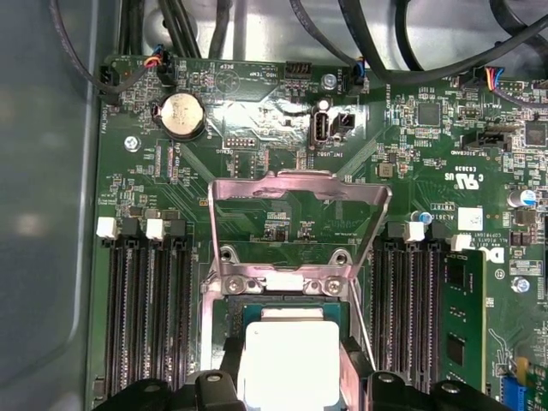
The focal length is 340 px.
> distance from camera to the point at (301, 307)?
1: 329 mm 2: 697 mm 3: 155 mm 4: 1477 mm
3
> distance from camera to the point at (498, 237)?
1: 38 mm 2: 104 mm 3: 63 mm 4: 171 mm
4
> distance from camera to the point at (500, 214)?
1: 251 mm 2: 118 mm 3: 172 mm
3
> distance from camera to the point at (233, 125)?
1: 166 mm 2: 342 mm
1
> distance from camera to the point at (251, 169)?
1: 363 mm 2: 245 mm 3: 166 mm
3
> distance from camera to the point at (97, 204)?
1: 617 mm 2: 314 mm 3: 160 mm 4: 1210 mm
3
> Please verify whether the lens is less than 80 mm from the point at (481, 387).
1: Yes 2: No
2
